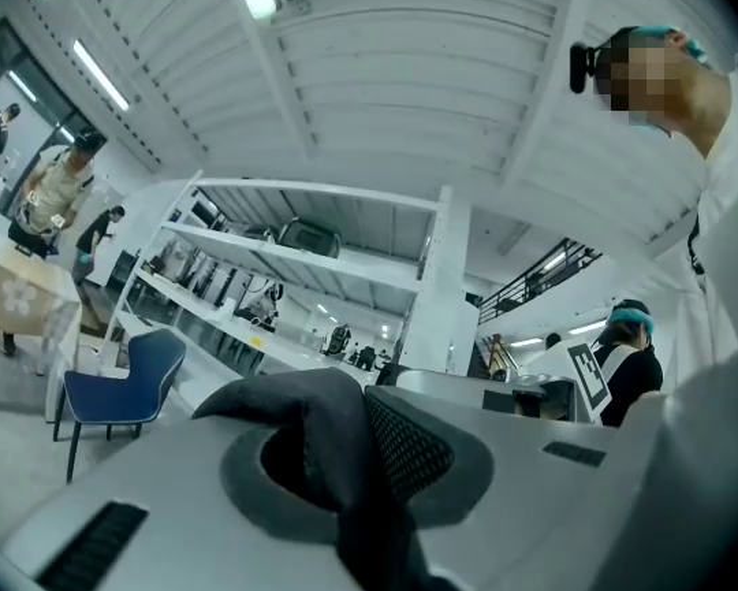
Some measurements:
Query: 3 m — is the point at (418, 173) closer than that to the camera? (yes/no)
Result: Yes.
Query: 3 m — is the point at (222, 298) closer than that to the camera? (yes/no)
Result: No.
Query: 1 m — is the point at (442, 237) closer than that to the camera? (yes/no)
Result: Yes.
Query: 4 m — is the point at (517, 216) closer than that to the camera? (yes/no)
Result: Yes.
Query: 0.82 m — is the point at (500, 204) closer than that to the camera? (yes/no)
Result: No.
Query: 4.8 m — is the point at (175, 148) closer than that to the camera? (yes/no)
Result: Yes.
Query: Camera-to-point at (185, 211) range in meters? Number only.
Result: 3.47
